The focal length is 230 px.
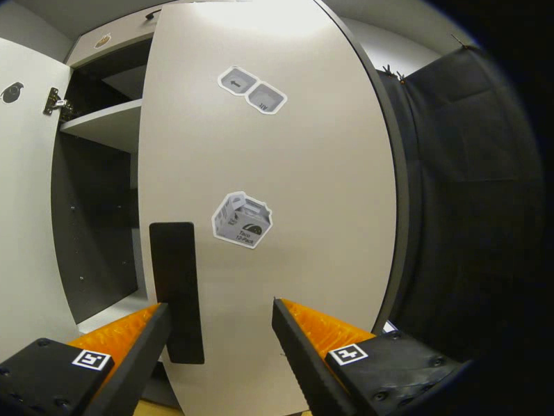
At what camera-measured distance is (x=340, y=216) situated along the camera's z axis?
0.694 feet

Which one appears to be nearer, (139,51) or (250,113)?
(250,113)

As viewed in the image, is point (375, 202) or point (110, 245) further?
point (110, 245)

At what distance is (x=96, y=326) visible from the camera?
0.899 ft

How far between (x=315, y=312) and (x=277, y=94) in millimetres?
217

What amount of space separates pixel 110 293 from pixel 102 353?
0.47 metres

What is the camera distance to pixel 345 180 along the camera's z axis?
21.2 cm

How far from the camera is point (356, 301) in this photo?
21.8 cm

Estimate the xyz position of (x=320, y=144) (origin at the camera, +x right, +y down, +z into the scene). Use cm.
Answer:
(4.5, -6.8, 20.8)

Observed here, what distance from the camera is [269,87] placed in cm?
19.9

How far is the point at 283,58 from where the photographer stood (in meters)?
0.20

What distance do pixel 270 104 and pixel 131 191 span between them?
495 millimetres

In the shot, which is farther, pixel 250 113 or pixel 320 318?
pixel 250 113

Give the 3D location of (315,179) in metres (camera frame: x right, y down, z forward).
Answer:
(0.038, -0.030, 0.207)

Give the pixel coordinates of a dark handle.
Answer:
(176, 289)

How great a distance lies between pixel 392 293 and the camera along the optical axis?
0.735 ft

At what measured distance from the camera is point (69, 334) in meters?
0.21

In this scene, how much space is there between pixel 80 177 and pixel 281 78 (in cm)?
40.6
